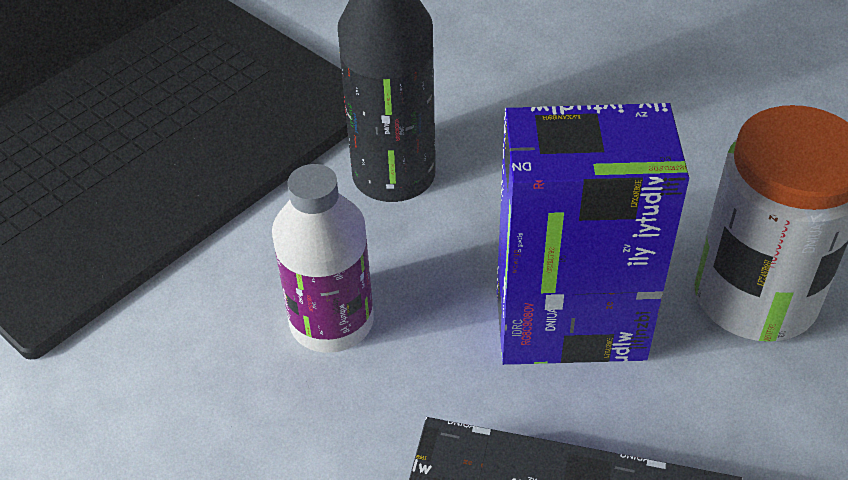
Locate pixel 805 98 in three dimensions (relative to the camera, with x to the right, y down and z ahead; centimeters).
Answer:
(31.7, -11.8, 90.1)

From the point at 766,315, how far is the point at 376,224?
288 mm

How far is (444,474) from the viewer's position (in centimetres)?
63.6

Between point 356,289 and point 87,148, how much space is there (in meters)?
0.29

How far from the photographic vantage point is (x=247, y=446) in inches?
27.29

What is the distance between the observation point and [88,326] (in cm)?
76.0

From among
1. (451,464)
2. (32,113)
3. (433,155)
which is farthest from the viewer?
(32,113)

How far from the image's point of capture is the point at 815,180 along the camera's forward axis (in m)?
0.64

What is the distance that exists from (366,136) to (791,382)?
33.8 centimetres

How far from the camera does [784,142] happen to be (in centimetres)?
65.8

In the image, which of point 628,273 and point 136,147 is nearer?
point 628,273

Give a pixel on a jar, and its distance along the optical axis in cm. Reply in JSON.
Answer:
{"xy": [776, 224], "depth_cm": 65.1}

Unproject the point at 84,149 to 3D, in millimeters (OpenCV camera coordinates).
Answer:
(-269, -72, 860)

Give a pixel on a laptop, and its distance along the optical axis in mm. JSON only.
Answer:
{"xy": [138, 144], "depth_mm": 863}

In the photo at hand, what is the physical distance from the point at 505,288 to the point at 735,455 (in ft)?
0.59

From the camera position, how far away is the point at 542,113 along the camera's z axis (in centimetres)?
63.5

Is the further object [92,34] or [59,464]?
[92,34]

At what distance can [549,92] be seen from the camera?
35.94 inches

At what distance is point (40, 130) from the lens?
2.873 feet
